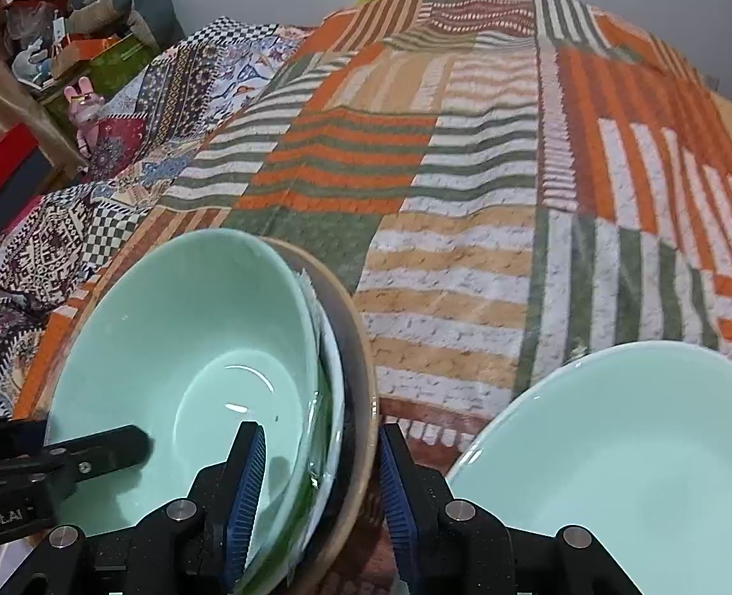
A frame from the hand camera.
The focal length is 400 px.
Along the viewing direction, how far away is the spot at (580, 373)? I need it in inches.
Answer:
approximately 4.9 inches
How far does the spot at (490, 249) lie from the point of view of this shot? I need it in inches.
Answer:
approximately 6.9 inches
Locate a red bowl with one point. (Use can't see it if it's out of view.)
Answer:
can't see it
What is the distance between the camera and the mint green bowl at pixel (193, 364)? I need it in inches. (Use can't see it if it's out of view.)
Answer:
approximately 6.5 inches
